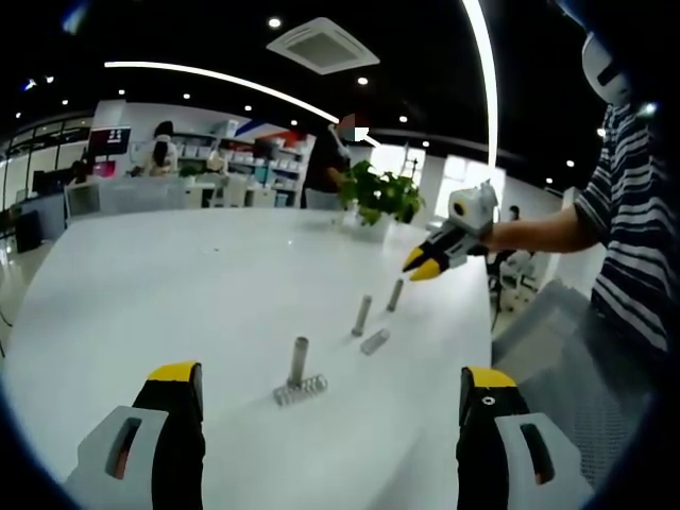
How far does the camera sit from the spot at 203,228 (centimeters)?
63.8 centimeters
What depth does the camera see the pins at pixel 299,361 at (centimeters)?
18.5 centimeters
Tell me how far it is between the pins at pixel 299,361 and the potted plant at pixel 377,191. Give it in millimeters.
807 millimeters
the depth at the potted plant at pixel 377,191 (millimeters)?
869 millimeters
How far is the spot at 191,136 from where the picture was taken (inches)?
140.6 inches
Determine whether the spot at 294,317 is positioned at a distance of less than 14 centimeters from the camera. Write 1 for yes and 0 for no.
0
